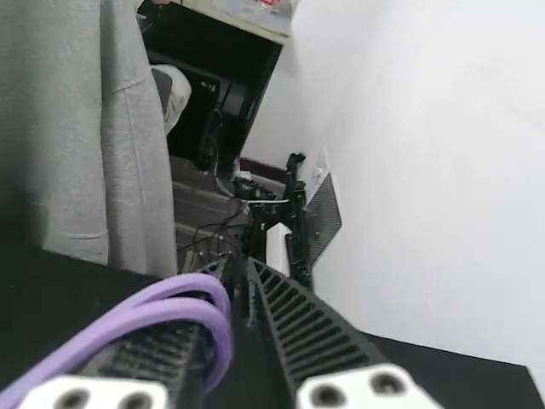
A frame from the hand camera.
Prompt: What's farther from the viewpoint: pixel (316, 336) or pixel (484, 394)?
Response: Pixel (484, 394)

Prompt: Distance of pixel (33, 270) from the lens (m)?
Response: 0.366 m

Prompt: Quick one: depth of pixel (20, 365) (m)?
Response: 0.307 m

Prompt: From the camera, how far is pixel (422, 379) (m)?
Response: 0.436 m

Prompt: How far is pixel (122, 277) from me, looking through this camera (m)?
Response: 0.399 m

Prompt: Please tell me the depth of pixel (315, 351) as seen from the camera. (in m)
Response: 0.092 m

Prompt: Next, the distance between pixel (422, 379) and pixel (122, 277). (in m)
Response: 0.350 m

